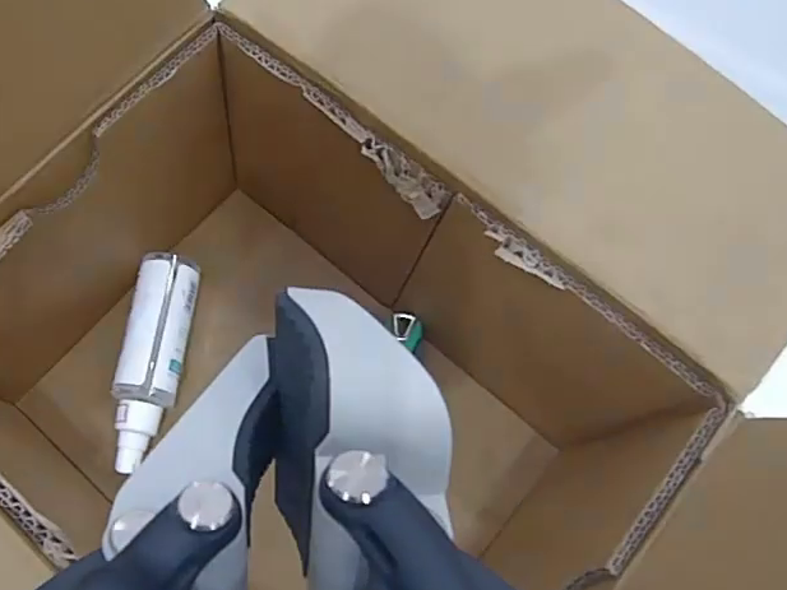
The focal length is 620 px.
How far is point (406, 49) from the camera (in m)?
0.292
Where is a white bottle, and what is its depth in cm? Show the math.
Position in the image: (169, 284)
Edges: (119, 357), (181, 371)
Span in the image = √((181 − 119)² + (371 − 357)²) = 64 px
True span ≈ 3.8 cm
Distance = focal length × true span ÷ span in the image = 620 × 3.8 ÷ 64 = 36.8 cm
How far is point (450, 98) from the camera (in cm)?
28.5
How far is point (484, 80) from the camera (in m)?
0.285
